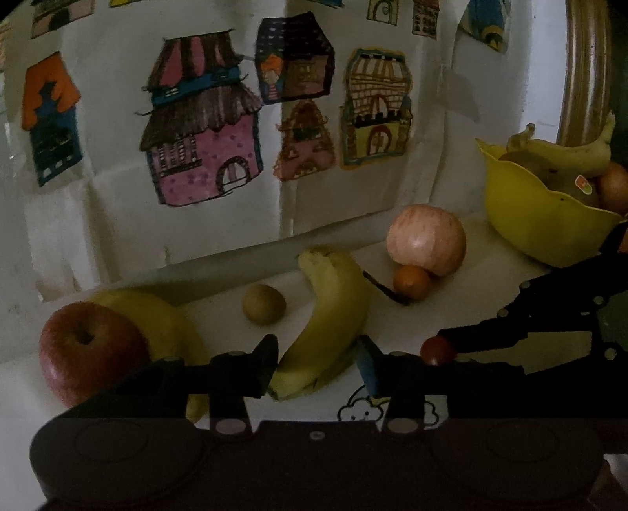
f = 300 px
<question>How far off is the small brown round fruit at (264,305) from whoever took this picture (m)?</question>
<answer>0.19 m.</answer>
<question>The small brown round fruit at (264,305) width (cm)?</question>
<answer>3 cm.</answer>
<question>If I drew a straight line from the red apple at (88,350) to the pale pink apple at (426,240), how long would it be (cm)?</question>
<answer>23 cm.</answer>
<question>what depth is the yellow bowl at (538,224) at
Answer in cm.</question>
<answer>23 cm.</answer>
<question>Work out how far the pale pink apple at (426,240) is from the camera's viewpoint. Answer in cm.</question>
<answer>21 cm.</answer>
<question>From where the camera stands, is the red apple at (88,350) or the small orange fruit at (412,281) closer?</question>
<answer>The red apple.</answer>
